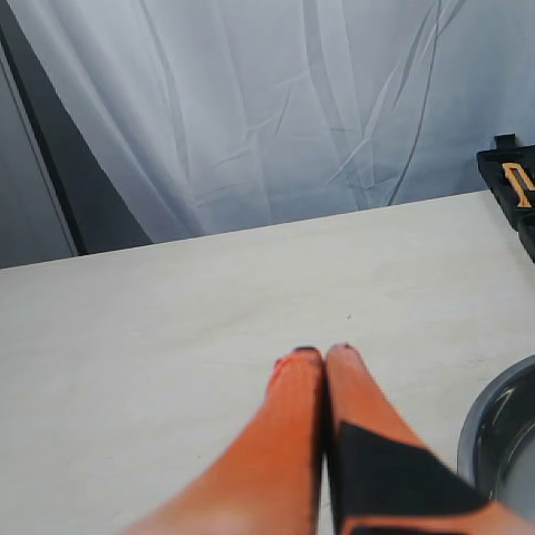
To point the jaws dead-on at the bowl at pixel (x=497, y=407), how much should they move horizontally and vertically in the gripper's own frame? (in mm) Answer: Right by 110 mm; down by 144 mm.
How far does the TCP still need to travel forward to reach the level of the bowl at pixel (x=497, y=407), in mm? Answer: 184 mm.
